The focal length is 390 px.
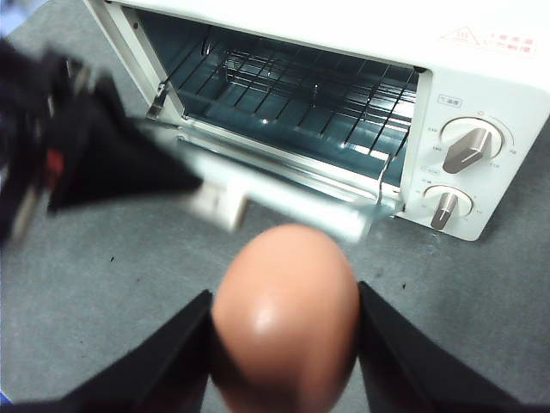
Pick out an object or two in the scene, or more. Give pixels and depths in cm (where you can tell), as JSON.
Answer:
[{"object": "reddish-brown egg", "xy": [284, 318], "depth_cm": 9.7}, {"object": "oven", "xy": [481, 77], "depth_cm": 20.7}, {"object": "wire rack", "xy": [284, 82]}]

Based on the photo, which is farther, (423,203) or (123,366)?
(423,203)

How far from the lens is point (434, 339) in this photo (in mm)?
331

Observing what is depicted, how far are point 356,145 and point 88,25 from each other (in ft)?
1.787

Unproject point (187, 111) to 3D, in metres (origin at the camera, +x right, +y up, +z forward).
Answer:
(-0.109, 0.109, 0.452)

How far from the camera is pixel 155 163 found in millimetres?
226

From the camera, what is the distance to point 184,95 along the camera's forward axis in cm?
44.3

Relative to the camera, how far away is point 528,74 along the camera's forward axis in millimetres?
197

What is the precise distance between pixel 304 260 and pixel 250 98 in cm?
41.1

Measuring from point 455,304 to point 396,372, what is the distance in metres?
0.298

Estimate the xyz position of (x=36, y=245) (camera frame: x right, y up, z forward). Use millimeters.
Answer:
(-280, -46, 445)

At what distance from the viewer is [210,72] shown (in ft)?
1.552

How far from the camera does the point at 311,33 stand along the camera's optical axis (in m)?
0.242

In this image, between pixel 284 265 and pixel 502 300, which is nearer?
pixel 284 265

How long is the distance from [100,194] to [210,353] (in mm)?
148

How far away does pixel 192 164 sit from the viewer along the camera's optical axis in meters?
0.242

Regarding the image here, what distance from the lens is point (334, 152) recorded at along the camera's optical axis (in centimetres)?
42.5

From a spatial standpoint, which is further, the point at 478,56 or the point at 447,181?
the point at 447,181
